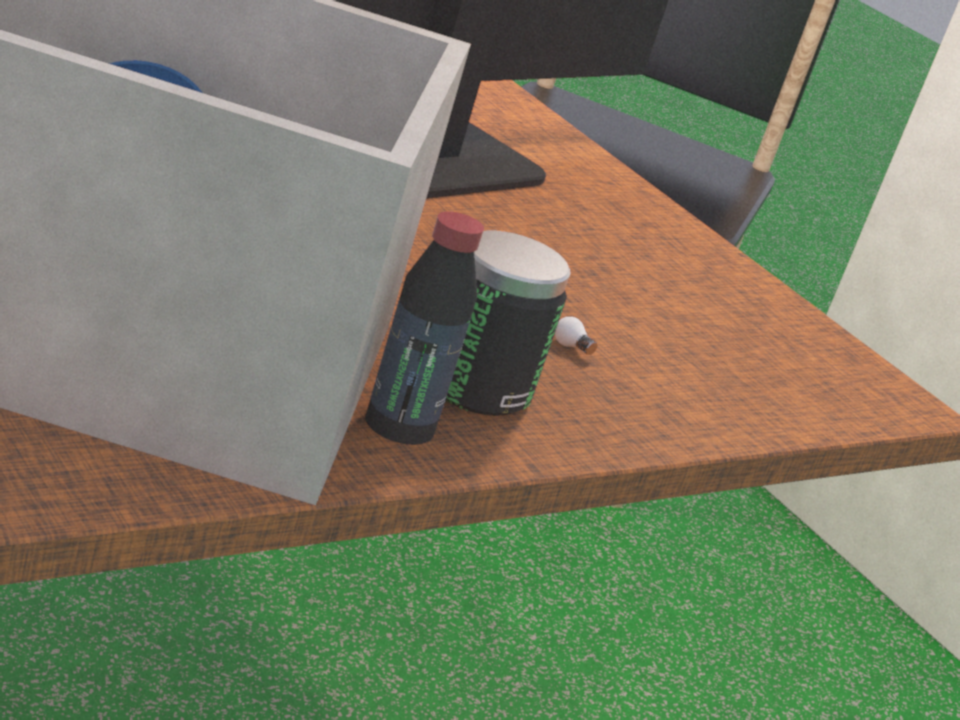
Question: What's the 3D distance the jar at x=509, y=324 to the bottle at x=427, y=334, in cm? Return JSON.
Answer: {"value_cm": 8.2}

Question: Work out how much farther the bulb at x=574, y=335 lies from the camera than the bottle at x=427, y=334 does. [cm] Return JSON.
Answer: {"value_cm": 21.9}

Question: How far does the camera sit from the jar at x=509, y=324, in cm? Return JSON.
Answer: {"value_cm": 109.1}

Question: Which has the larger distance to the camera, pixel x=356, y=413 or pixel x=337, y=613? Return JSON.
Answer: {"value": "pixel x=337, y=613"}

